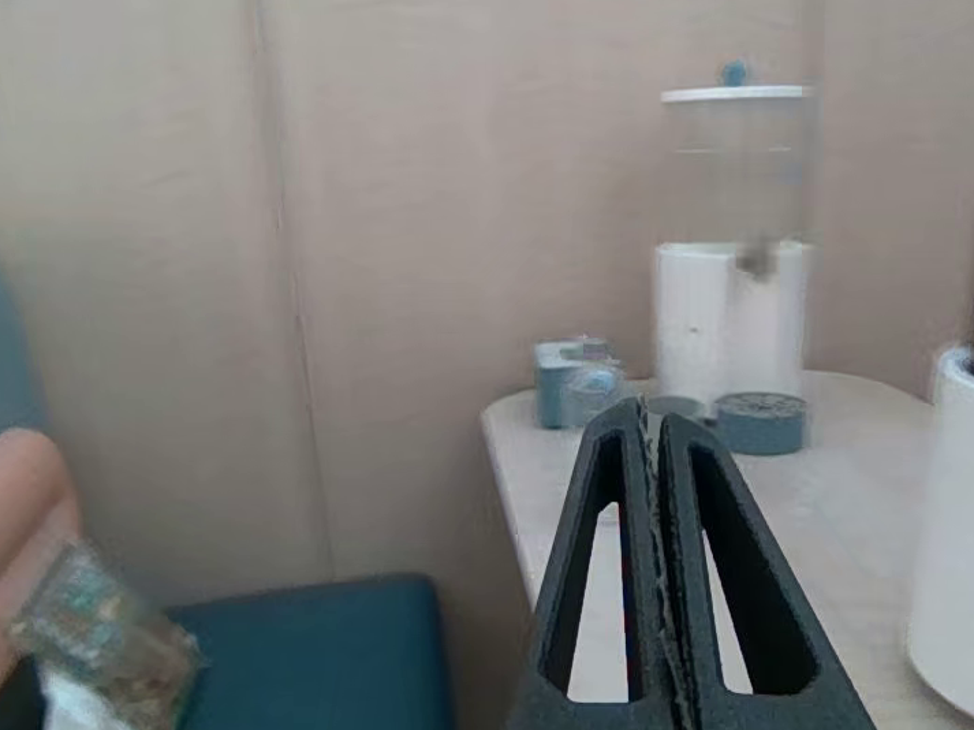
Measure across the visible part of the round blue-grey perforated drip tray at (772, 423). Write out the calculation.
True size ≈ 11.1 cm
Edge pixels: (716, 423), (805, 423)
Size in pixels = 805 − 716 = 89 px
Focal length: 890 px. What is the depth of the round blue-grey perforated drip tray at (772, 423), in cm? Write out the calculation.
Depth = focal length × true size / size in pixels = 890 × 11.1 / 89 = 111.0 cm
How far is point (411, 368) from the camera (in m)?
1.416
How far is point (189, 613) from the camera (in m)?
1.389
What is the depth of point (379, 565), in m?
1.527
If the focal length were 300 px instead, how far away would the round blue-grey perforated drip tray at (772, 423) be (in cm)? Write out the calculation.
Depth = focal length × true size / size in pixels = 300 × 11.1 / 89 = 37.4 cm
